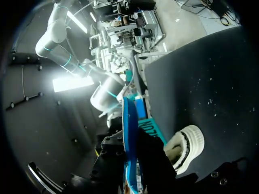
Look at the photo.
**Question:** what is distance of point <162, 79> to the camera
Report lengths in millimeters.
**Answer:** 314mm.

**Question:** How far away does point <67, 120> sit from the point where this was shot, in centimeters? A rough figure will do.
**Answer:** 218cm.

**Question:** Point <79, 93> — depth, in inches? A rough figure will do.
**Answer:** 123in.

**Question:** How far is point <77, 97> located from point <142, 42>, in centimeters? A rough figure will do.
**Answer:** 324cm.

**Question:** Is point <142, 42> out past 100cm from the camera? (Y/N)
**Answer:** Y.

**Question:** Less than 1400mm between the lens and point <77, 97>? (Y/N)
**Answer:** N.

